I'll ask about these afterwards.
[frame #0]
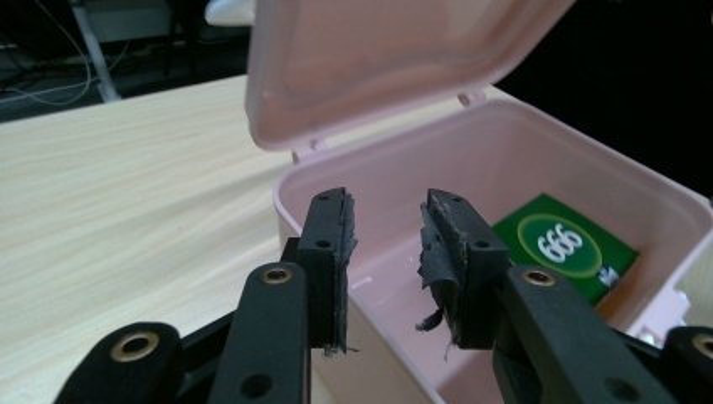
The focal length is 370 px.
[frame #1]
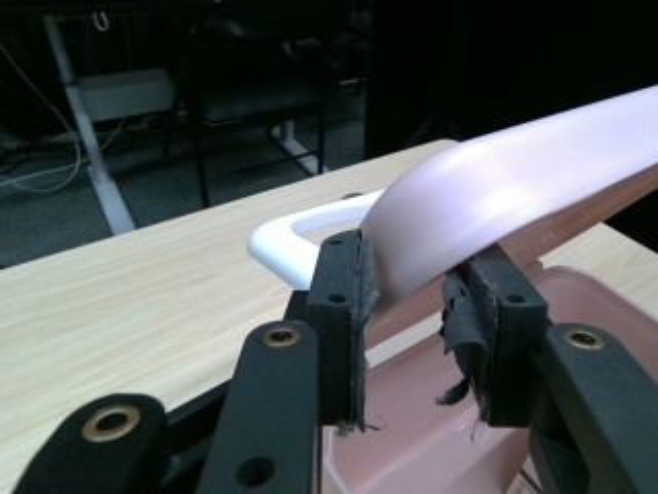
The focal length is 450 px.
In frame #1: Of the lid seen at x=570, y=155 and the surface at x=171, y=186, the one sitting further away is the surface at x=171, y=186.
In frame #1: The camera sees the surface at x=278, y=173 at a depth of 1.84 metres.
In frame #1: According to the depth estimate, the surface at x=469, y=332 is 0.08 metres from the camera.
